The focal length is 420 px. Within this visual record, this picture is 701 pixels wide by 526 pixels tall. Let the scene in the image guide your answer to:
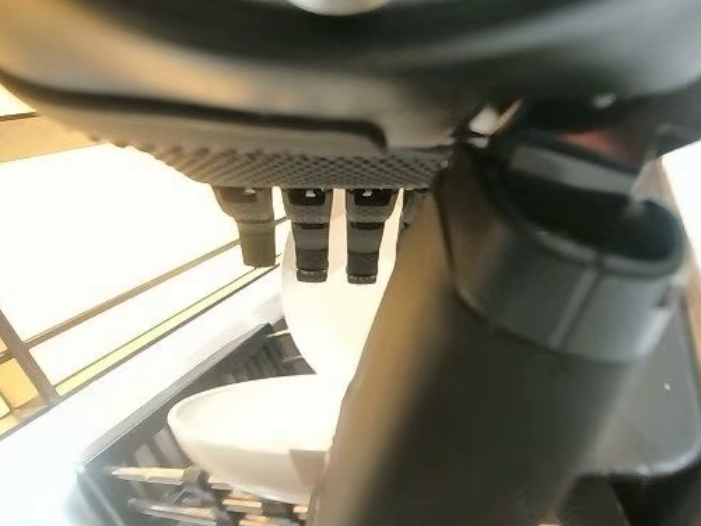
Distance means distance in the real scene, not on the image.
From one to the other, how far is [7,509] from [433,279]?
1.238 feet

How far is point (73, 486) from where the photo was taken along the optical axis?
31.2 cm

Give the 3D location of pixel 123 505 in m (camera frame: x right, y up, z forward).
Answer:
(-0.183, -0.196, 0.329)

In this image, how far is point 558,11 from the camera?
44 millimetres

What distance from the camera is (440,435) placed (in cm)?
6.4

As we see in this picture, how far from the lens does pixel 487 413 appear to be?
0.060 m

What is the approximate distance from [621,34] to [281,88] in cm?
3.7

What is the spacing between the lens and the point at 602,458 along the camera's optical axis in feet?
0.330

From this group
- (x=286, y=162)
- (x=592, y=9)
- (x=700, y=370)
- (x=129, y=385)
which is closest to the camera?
(x=592, y=9)

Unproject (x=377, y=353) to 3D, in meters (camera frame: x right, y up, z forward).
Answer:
(0.004, -0.015, 0.069)

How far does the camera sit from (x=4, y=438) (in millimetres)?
340

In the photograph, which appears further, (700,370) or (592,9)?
(700,370)

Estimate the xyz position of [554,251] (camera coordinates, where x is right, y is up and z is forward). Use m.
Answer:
(0.024, 0.001, 0.052)

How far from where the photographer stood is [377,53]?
0.159ft

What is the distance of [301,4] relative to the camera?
0.150ft

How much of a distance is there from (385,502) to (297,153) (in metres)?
0.062

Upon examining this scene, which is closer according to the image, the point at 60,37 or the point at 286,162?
the point at 60,37

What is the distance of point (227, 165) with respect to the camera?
3.12 inches

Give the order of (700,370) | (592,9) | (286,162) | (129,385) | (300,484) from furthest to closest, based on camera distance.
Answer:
(129,385) > (300,484) > (700,370) > (286,162) > (592,9)

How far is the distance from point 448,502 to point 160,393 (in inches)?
15.11

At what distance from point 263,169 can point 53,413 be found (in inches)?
16.26

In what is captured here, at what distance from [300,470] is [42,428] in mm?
329

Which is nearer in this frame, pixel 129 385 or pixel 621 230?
pixel 621 230
